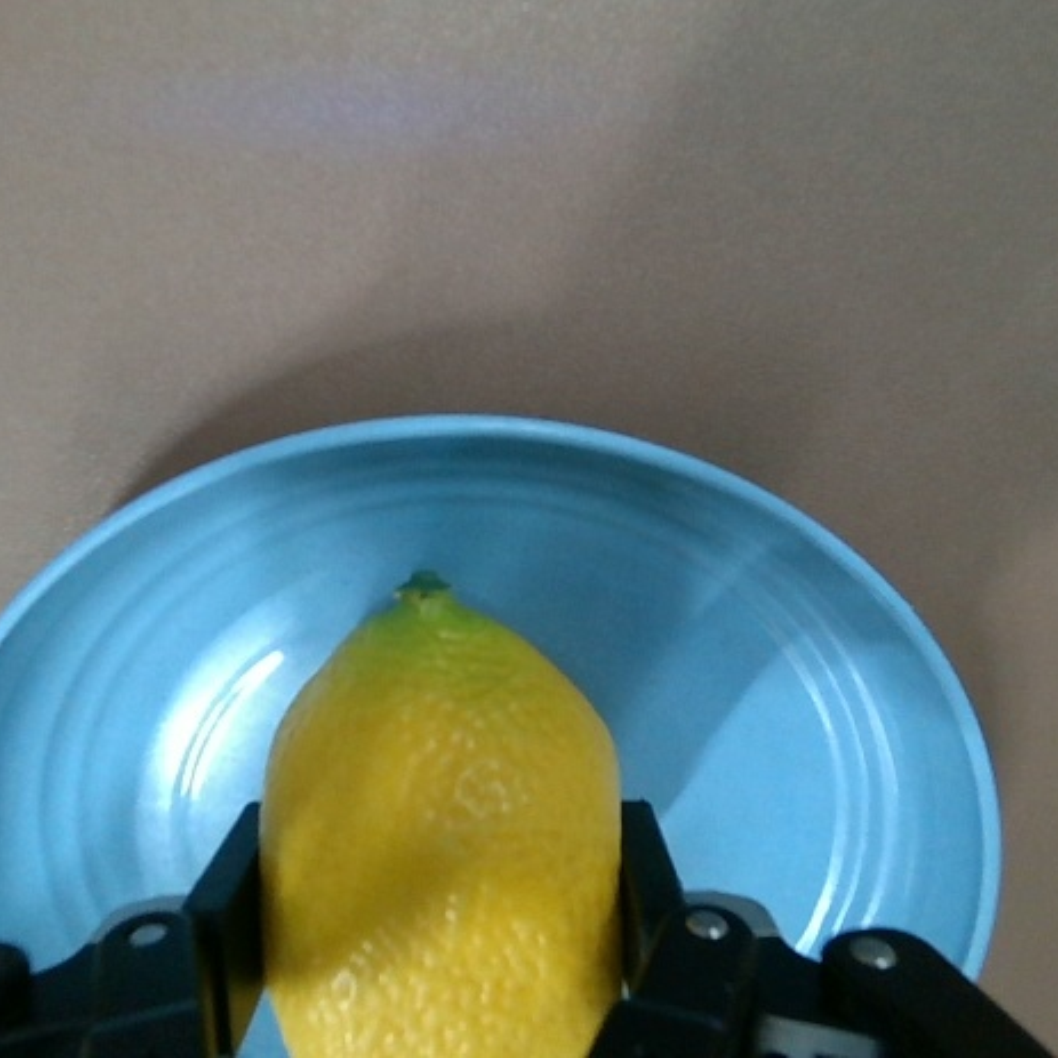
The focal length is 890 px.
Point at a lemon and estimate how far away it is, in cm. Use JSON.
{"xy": [439, 816], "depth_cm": 11.8}
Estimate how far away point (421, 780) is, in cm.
12.0
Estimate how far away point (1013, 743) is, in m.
0.18
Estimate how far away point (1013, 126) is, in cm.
13.7
